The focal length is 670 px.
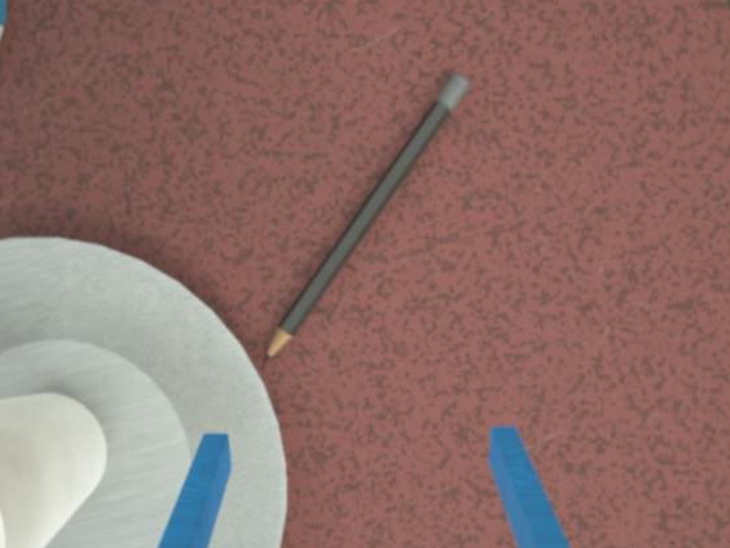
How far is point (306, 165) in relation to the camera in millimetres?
264

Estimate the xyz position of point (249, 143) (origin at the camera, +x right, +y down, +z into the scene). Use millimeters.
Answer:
(-45, -51, 265)

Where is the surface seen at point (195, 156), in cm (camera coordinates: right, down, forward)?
(-6.7, -4.6, 26.6)

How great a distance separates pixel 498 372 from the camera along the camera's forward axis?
0.262 m

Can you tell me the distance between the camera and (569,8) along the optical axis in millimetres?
257

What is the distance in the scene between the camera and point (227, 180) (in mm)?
265

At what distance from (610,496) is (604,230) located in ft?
0.341

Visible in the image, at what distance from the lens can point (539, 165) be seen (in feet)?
0.851

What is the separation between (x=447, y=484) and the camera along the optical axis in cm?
26.4

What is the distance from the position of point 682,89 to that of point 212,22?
181 millimetres

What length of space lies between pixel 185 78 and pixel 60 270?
8.8 centimetres

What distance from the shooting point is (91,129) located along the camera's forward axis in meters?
0.267

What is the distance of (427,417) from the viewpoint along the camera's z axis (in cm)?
26.4

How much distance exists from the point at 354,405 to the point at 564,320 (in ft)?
0.290
